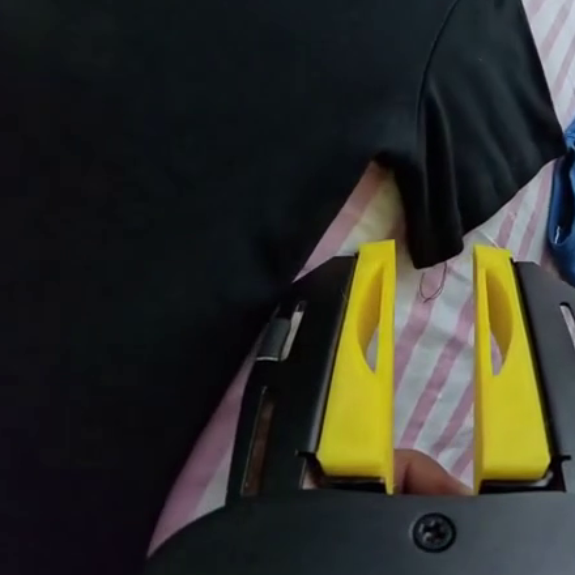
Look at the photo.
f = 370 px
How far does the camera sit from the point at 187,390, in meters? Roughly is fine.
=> 0.14
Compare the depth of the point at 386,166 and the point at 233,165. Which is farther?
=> point at 386,166
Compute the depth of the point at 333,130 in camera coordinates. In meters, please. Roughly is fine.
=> 0.14
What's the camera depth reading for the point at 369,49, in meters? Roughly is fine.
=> 0.14
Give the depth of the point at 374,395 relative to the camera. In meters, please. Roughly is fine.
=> 0.08
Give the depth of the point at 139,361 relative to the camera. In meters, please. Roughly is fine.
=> 0.13
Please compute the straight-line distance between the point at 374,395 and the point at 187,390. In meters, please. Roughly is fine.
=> 0.09
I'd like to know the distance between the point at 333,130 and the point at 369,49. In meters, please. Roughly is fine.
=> 0.05
